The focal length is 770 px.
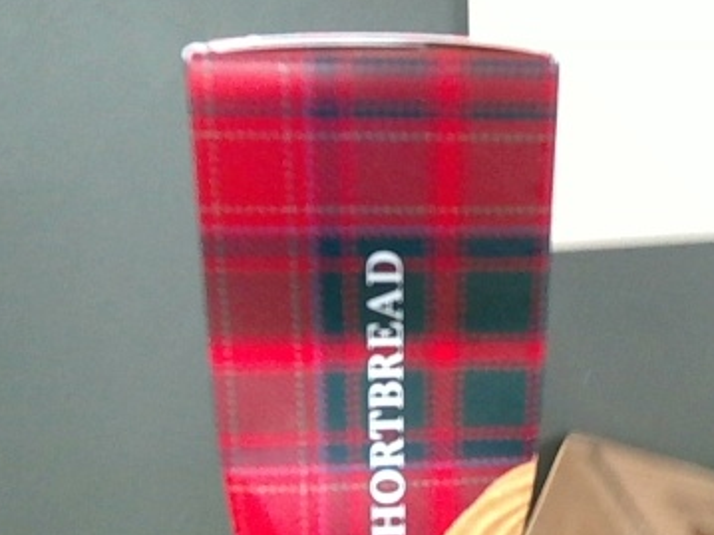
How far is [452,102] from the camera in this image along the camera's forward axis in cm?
7.7

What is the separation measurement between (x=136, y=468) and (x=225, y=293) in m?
0.526

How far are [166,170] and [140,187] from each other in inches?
0.80

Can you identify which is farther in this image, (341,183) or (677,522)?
(677,522)

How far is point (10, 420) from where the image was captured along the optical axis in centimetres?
55.6

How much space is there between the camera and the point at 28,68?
0.496m

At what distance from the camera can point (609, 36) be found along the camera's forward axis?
0.492 m

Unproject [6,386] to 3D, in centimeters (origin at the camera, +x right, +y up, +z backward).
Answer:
(-23.5, -8.2, -54.9)

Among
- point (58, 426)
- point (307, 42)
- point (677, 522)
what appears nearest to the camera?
point (307, 42)

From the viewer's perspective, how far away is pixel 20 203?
51.7 centimetres

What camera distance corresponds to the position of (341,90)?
7.7cm

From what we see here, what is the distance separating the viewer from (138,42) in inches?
19.44

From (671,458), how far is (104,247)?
44.7 cm

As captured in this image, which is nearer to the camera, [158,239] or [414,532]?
[414,532]

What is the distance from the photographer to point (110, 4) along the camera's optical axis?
1.600 feet

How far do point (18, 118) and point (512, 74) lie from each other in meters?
0.486

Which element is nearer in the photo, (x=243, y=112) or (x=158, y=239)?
(x=243, y=112)

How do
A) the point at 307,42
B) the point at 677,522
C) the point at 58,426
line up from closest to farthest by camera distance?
the point at 307,42 → the point at 677,522 → the point at 58,426

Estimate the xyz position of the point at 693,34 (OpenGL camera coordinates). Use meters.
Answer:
(0.221, 0.153, -0.493)

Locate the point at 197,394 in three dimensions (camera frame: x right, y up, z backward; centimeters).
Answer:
(-11.0, -9.0, -55.5)

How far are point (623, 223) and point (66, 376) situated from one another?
0.398 m

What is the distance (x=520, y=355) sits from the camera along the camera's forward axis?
0.085m

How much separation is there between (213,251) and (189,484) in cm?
52.8
